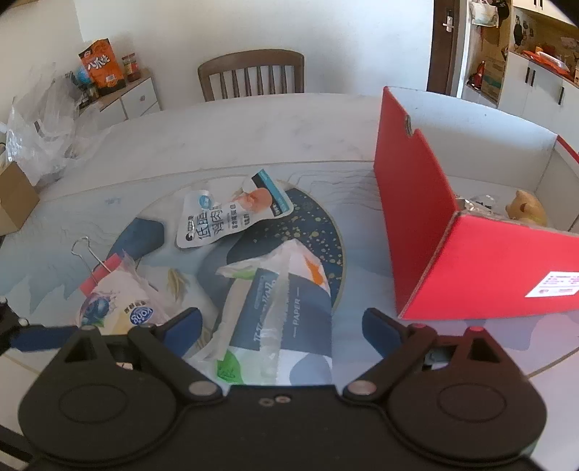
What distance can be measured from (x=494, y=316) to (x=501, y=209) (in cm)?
16.9

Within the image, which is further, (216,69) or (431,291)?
(216,69)

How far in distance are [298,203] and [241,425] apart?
10.03 inches

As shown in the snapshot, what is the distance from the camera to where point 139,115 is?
0.930 m

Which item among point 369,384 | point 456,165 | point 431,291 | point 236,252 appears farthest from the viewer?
point 456,165

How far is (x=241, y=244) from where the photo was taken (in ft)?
0.827

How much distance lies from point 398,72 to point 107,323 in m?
1.358

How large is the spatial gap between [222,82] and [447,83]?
2698mm

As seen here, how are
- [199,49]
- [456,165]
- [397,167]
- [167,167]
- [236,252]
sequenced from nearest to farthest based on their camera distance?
[397,167] < [236,252] < [456,165] < [167,167] < [199,49]

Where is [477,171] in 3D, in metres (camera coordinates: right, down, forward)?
(0.262, -0.102, 0.286)

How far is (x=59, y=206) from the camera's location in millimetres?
339

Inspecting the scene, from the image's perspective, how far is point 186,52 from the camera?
3.020 ft

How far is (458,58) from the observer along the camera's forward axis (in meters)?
1.878

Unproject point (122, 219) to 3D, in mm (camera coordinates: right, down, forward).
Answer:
(-204, -35, 295)

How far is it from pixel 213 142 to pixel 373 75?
1014 millimetres

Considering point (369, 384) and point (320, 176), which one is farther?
point (320, 176)

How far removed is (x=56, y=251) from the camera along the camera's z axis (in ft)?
0.882

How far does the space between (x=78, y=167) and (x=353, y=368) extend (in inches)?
23.45

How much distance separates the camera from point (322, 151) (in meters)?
0.353

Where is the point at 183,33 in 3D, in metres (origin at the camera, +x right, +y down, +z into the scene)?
(-0.447, -0.940, 0.844)

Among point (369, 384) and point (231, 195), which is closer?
point (369, 384)

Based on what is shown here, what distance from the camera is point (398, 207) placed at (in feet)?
0.692

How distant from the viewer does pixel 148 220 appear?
0.287m
